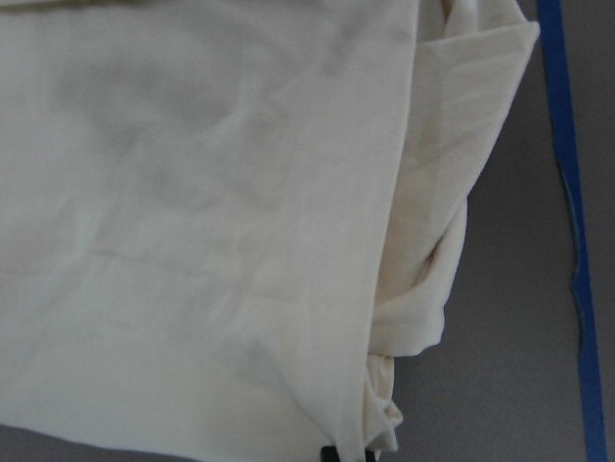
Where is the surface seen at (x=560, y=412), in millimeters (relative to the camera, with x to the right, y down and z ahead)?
(131, 94, 234)

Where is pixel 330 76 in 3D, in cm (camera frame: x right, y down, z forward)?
(1.1, -7.1, 20.8)

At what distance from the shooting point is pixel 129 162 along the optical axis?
22.2 centimetres

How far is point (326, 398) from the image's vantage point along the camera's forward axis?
0.565ft

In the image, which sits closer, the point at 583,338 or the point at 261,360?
the point at 261,360

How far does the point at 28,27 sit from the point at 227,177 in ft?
0.395

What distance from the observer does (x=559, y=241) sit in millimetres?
217

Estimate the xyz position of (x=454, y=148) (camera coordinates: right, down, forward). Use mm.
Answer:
(63, -36, 194)

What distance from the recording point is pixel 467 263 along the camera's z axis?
0.730ft

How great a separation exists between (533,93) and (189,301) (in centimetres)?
18.8

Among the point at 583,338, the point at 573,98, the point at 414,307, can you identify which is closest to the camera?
the point at 414,307

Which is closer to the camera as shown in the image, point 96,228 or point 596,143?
point 596,143

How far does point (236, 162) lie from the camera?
217 millimetres

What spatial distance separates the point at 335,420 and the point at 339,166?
107 millimetres

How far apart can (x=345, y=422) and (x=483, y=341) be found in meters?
0.101

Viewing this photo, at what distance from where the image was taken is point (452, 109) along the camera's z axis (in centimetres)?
19.7

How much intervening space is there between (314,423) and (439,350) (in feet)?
0.266

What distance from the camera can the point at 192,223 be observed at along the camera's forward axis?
0.221 metres

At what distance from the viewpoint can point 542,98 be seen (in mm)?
204

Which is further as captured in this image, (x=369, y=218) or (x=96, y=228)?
(x=96, y=228)

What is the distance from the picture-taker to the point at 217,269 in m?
0.218

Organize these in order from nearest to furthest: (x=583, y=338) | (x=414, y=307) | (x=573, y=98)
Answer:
(x=414, y=307), (x=573, y=98), (x=583, y=338)

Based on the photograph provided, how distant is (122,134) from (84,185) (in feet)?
0.106
